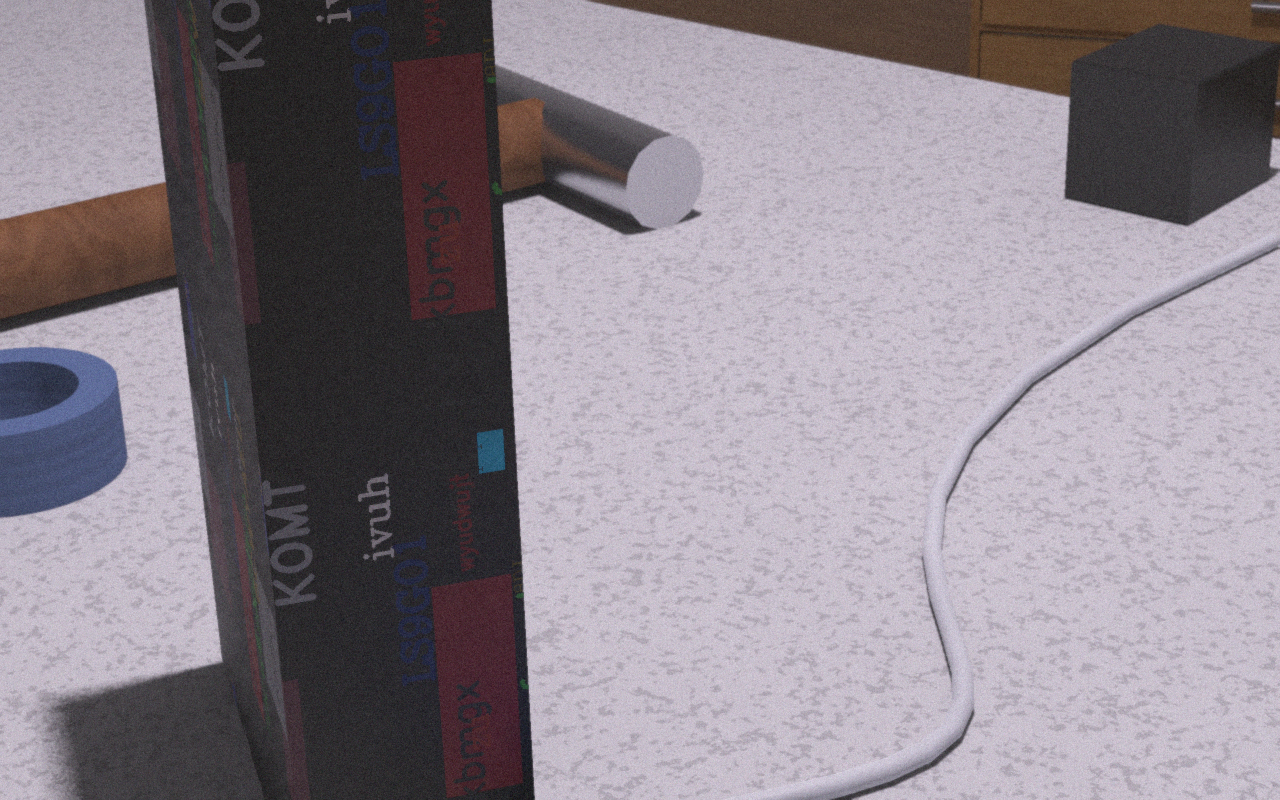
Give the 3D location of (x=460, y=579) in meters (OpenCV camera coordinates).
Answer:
(-0.026, 0.026, 0.330)

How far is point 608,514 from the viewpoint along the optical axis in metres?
0.48

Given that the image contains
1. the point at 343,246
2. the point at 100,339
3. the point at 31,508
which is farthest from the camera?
the point at 100,339

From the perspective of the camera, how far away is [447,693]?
0.34 metres

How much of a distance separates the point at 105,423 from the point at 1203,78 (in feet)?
1.01

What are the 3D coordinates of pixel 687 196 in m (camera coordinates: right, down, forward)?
(0.013, -0.057, 0.640)

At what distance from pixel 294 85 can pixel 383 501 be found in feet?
0.20

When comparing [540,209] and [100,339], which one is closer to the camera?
[100,339]

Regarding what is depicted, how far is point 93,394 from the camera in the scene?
1.629 feet

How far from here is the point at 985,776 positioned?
38.7cm

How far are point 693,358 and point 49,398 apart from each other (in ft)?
0.50

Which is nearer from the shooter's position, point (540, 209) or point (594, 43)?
point (540, 209)

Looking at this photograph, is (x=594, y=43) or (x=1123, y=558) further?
(x=594, y=43)

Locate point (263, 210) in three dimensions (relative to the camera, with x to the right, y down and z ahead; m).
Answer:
(-0.049, -0.025, 0.299)

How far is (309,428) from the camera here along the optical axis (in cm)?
31.3

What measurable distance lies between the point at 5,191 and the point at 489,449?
40.3 cm

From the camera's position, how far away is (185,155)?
0.35 m

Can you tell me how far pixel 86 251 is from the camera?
584 mm

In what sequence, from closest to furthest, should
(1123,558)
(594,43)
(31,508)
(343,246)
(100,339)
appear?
(343,246) < (1123,558) < (31,508) < (100,339) < (594,43)

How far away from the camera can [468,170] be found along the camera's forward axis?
12.02 inches

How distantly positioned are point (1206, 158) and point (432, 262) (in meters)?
0.37

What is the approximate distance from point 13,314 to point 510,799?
0.29 metres

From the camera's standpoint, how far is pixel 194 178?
0.34 m
